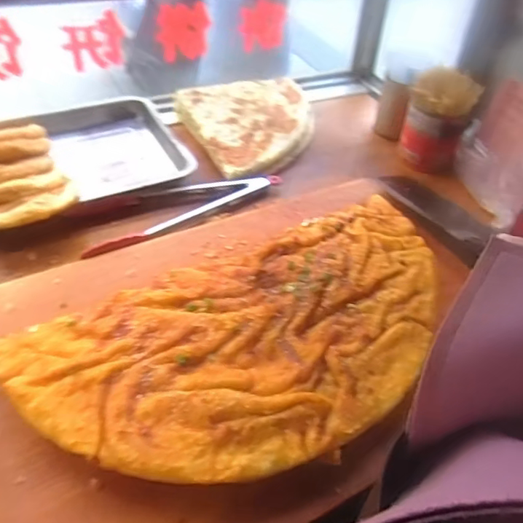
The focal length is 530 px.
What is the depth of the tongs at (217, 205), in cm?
75.7
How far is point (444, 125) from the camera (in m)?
0.88
